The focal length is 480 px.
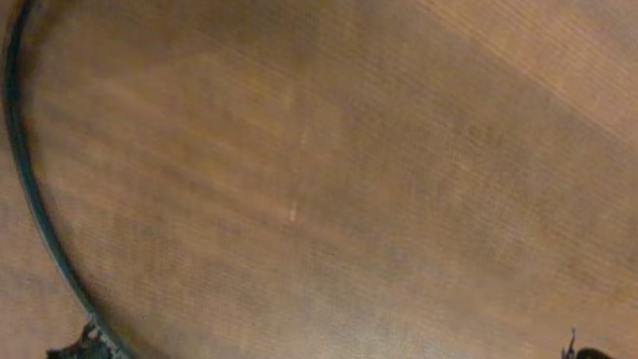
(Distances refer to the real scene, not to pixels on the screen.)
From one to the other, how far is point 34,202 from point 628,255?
0.219 meters

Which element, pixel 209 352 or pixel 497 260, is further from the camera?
pixel 497 260

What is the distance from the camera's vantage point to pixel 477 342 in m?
0.174

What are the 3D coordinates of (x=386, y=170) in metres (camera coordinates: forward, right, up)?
(0.165, 0.024, 0.003)

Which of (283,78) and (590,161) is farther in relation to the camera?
(590,161)

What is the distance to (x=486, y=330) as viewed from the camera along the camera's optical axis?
17.5 cm

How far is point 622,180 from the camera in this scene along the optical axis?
19.0 cm

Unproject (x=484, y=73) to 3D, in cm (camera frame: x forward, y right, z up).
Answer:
(17.4, 6.1, 3.9)

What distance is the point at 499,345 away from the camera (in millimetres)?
176

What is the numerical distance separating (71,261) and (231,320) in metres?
0.050

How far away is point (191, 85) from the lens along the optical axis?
0.149m

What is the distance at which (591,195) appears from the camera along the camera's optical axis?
18.6 cm

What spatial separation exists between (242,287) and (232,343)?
0.018 metres

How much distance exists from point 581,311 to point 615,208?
0.045 metres

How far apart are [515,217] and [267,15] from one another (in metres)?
0.115

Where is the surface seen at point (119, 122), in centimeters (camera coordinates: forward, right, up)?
(14.5, -5.8, 1.7)

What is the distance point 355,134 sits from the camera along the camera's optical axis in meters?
0.162

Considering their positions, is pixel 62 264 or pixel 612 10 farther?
pixel 612 10

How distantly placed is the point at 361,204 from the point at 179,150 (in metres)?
0.061

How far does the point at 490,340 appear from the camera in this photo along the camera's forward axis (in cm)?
17.6

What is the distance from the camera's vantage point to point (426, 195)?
0.168 m
